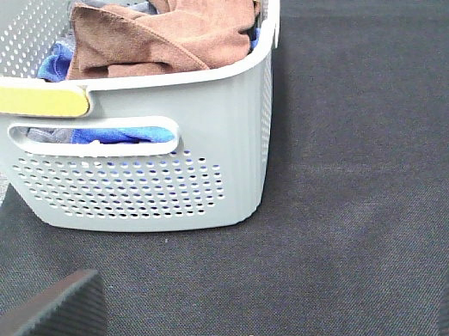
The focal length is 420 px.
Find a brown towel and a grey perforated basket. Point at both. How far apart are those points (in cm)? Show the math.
Brown towel: at (159, 39), depth: about 43.0 cm
Grey perforated basket: at (147, 184), depth: about 35.6 cm
Gap across the image: about 14.7 cm
Depth gap = 43.0 - 35.6 = 7.4 cm
Distance = sqrt(gap across the image^2 + depth gap^2) = sqrt(14.7^2 + 7.4^2) = 16.5 cm
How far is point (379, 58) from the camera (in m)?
0.61
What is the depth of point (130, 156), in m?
0.33
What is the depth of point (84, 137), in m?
0.38
